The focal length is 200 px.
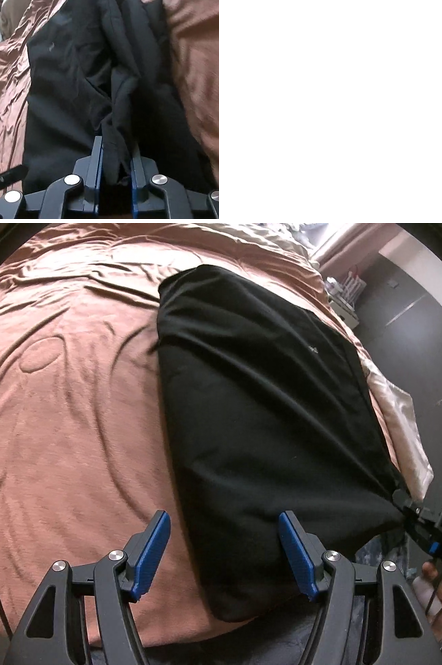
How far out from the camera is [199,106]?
14.3 cm

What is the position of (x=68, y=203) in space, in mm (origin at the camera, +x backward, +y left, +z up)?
(-74, 17, -40)

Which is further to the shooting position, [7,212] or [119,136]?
[119,136]

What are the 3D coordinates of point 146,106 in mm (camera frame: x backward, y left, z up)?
(-134, -25, 2)

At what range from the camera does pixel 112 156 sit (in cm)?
10.8

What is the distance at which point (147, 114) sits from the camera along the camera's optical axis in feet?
0.44

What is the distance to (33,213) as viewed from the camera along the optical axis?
2.66 inches

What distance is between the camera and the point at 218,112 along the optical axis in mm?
128

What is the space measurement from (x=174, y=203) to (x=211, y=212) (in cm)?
1.7

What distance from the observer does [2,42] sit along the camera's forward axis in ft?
3.22

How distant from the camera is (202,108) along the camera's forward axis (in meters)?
0.14

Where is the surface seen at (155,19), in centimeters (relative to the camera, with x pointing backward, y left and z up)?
(-18.5, -4.8, 9.3)

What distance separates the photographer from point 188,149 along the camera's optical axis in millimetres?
125

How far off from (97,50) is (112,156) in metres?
0.10

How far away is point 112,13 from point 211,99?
114mm

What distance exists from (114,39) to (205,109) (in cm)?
9.3

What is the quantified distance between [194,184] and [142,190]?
0.199 ft

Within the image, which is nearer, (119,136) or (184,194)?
(184,194)

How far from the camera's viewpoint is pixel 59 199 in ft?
0.23
